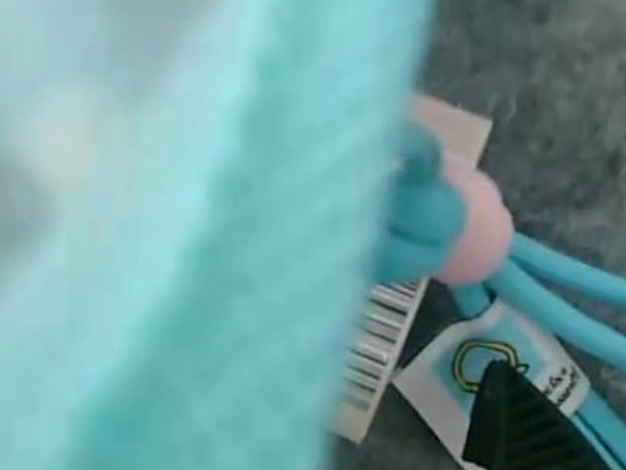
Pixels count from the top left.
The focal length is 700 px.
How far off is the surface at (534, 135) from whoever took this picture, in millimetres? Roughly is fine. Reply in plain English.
The depth of the surface at (534, 135) is 138 mm.

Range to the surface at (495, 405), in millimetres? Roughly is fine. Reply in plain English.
The estimated depth of the surface at (495, 405) from the camera is 139 mm.

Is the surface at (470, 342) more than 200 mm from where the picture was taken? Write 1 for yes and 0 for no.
0

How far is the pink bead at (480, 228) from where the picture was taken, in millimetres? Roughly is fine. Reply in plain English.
Measured from the camera, the pink bead at (480, 228) is 125 mm away.

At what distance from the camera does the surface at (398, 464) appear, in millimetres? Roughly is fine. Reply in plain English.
As far as I can tell, the surface at (398, 464) is 139 mm from the camera.

